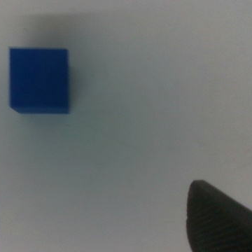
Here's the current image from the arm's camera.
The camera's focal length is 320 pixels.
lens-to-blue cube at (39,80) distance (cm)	26.1
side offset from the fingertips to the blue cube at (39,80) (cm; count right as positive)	-3.7
